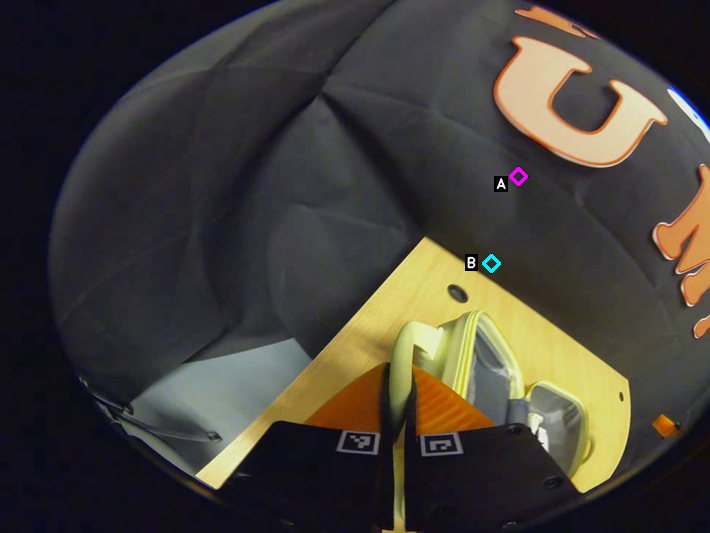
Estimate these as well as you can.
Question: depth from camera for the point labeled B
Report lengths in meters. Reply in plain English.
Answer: Approximately 0.517 m.

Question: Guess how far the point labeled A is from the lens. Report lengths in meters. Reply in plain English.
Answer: Approximately 0.349 m.

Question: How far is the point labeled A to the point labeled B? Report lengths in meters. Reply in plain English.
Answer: Roughly 0.262 m in a straight line.

